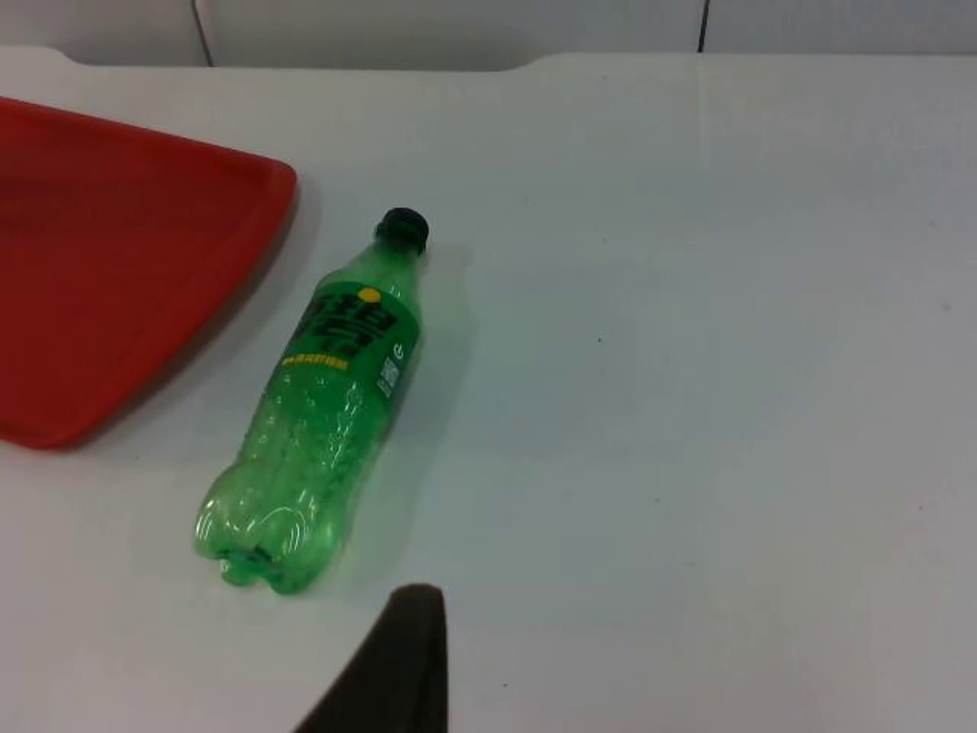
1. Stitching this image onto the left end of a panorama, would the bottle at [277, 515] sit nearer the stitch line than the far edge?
no
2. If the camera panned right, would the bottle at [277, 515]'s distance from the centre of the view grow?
yes
